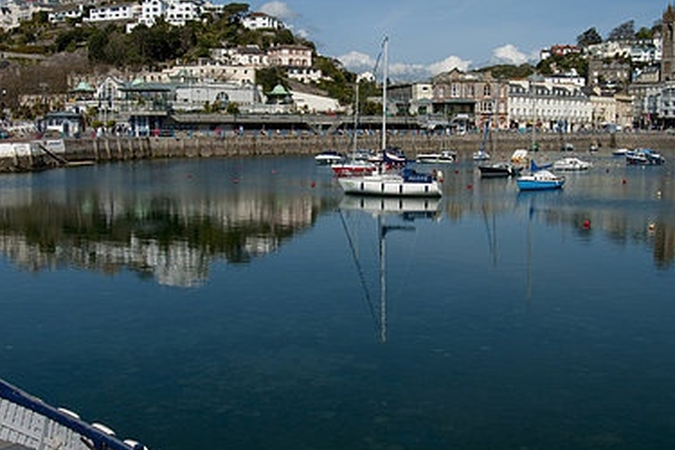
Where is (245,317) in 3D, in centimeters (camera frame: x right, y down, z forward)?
(-267, 270, 2130)

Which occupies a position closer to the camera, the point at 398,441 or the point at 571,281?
the point at 398,441

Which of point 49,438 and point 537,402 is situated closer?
point 49,438

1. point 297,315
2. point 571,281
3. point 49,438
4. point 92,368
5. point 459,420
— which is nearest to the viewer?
point 49,438

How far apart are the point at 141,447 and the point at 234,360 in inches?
263

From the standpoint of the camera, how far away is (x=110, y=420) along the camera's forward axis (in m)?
14.3

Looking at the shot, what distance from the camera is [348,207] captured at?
152 feet

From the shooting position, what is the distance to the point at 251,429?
1394cm

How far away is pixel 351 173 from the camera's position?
205 ft

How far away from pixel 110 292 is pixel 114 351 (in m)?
6.22

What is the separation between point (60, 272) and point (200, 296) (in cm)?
675

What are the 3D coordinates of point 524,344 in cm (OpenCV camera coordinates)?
(488, 312, 1892)

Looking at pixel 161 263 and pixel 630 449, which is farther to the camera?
pixel 161 263

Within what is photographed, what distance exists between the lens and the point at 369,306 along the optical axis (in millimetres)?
22685

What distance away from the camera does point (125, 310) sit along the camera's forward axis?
22043mm

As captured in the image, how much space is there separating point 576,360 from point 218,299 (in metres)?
11.2

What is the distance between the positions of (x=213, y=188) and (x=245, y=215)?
15.6 meters

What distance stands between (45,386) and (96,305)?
267 inches

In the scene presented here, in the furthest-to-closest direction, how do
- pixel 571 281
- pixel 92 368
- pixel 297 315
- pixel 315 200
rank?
pixel 315 200, pixel 571 281, pixel 297 315, pixel 92 368

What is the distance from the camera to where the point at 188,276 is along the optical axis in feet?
87.4

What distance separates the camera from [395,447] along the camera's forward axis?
1325 cm

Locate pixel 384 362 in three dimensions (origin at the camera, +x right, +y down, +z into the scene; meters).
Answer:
(1.13, 3.31, 17.55)

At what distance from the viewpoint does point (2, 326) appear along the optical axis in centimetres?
2054
